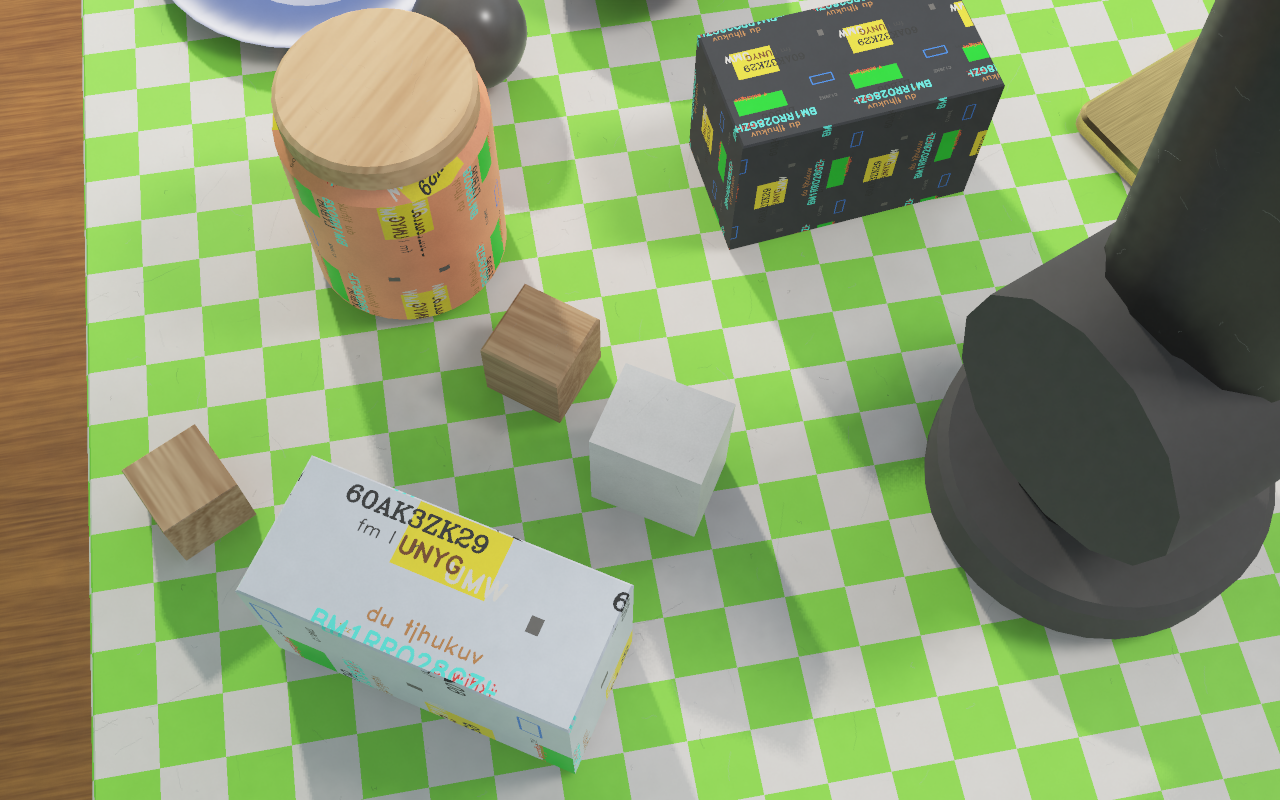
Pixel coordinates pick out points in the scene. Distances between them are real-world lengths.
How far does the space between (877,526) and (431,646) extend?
20.7 cm

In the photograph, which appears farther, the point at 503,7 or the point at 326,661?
the point at 503,7

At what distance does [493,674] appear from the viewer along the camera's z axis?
0.499m

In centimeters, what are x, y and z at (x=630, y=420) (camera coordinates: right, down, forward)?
(-0.4, 0.8, 56.1)

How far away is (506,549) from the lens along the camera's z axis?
0.519 metres

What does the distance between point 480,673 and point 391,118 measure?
0.217 meters

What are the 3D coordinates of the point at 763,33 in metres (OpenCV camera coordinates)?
(0.054, -0.160, 0.616)

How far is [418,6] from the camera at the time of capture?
0.665 meters

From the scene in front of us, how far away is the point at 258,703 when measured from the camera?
0.569m

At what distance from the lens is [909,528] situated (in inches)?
23.84

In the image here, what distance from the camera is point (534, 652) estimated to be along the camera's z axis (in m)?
0.503

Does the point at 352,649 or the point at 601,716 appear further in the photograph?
the point at 601,716

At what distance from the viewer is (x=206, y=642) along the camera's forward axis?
22.83 inches

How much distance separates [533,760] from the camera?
0.561 metres

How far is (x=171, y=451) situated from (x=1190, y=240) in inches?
15.61

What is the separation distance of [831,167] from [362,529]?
0.261 metres

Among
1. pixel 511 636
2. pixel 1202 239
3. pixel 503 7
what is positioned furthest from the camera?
pixel 503 7
